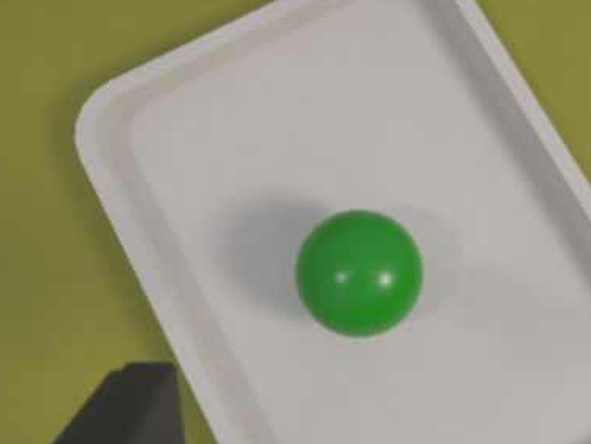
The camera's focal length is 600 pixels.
### Is it more than 10 cm from the camera to the tray at (493, 324)? (Y/N)
Y.

### Estimate depth: the point at (429, 443). In centimeters, please.
Its depth is about 24.3 cm.

### Looking at this photo, is the ball at (359, 274) or the point at (97, 233) farther from where the picture was taken?
It would be the point at (97, 233).

### How much distance separates the camera from the point at (177, 214)? In centimeters, please.
It's 27.2 cm away.

### The point at (332, 277) vs the point at (299, 78): is the first one nearer the camera? (Y/N)
Y.

